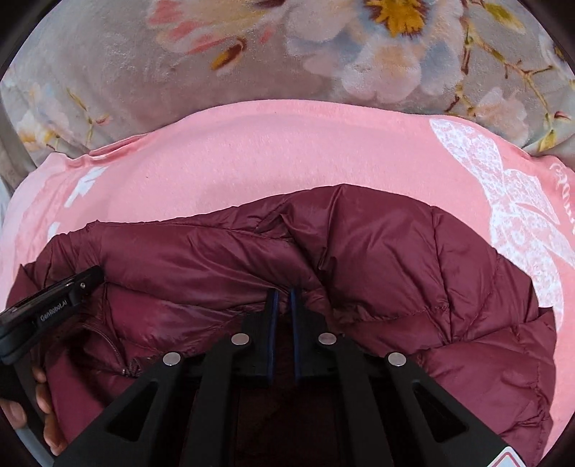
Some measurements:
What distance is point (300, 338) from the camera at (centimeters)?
approx. 8.1 cm

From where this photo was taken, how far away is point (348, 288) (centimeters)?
approx. 9.6 cm

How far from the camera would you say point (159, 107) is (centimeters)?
approx. 23.5 cm

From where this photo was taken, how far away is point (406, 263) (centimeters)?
approx. 9.4 cm

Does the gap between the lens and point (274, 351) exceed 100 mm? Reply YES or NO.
NO

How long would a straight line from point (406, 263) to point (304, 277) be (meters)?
approx. 0.050 m

